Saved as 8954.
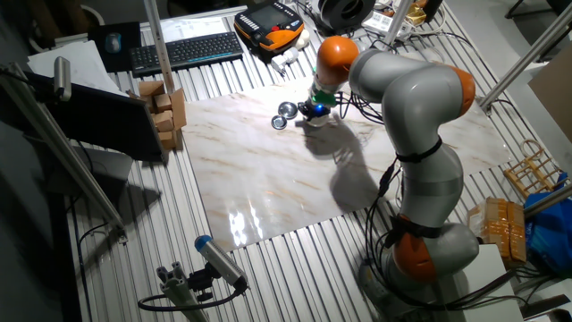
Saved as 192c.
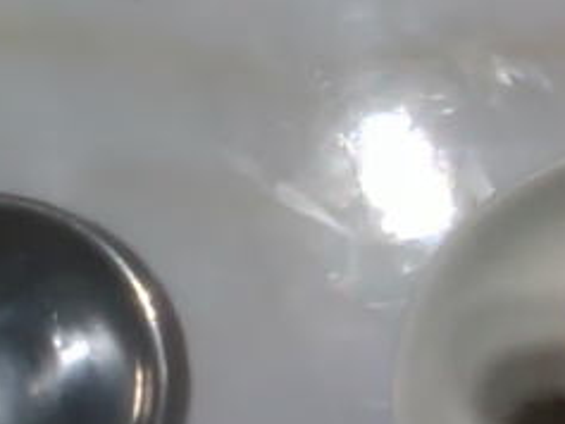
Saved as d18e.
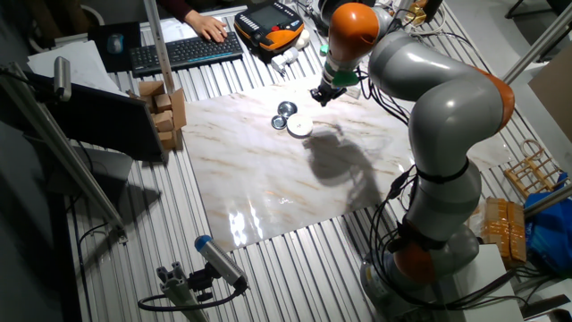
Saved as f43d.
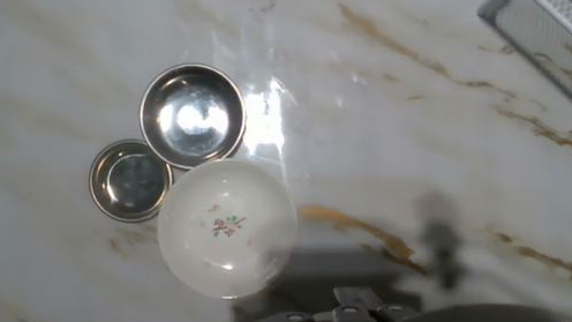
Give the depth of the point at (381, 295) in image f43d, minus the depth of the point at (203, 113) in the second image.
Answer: 162 millimetres
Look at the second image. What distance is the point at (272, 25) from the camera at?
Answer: about 234 millimetres
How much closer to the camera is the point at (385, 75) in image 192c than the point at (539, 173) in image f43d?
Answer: 174 millimetres
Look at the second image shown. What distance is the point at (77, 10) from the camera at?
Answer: about 241 millimetres
